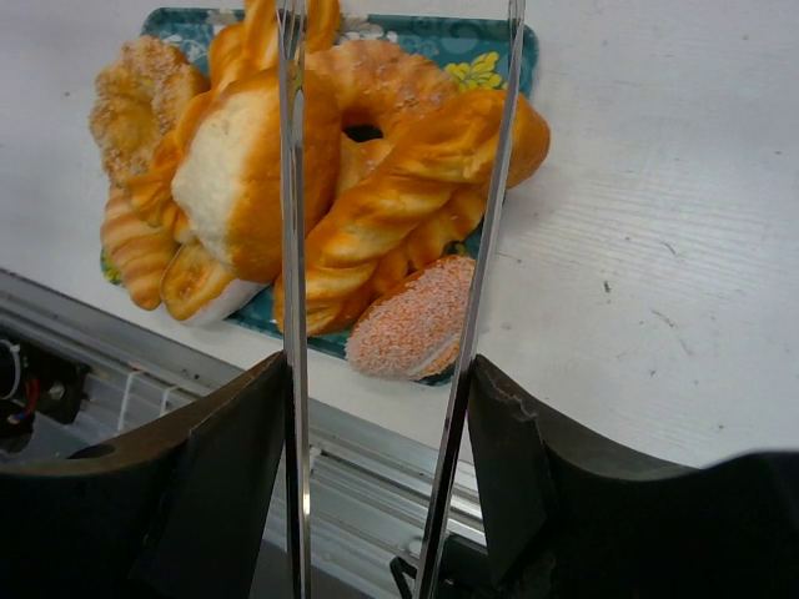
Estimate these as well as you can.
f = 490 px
<question>Suppose I flip the picture like a mirror. Where does the croissant at pixel <140, 250> land relative to the pink-topped bun at pixel <406, 337>: left or right?</question>
<answer>right</answer>
<question>After releasing the pink-topped bun at pixel <406, 337>, which way in the camera image should the wrist move to get to the croissant at pixel <140, 250>, left or right?</question>
<answer>left</answer>
